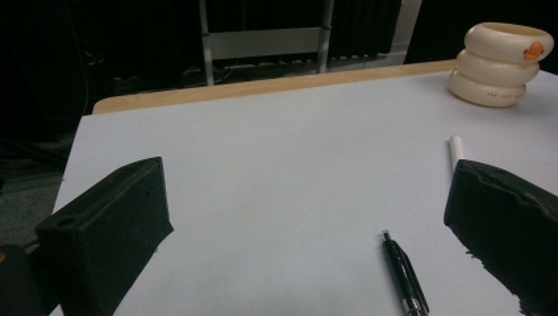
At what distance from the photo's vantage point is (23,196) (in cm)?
115.6

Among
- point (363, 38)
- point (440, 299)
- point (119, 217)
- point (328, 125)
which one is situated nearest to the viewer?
point (119, 217)

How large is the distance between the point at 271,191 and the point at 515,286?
20.3 centimetres

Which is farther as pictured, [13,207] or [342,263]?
[13,207]

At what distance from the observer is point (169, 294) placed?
180 millimetres

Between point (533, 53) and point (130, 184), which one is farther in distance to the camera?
point (533, 53)

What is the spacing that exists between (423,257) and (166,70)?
1751mm

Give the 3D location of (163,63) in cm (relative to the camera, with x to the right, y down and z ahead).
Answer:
(-66.8, -54.8, 164.9)

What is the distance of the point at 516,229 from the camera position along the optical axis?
64 millimetres

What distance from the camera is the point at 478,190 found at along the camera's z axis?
74mm

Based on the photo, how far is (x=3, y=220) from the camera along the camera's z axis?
1.06 meters

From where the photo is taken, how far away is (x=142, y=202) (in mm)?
75

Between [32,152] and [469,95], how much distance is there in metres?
1.46

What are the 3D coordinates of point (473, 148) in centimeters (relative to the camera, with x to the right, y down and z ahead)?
(22.6, -1.2, 33.0)

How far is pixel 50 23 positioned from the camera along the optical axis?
43.15 inches

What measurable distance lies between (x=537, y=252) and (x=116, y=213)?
3.65 inches

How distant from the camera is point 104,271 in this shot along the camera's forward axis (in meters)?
0.06

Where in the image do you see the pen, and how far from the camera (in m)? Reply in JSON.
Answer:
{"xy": [404, 277], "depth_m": 0.186}
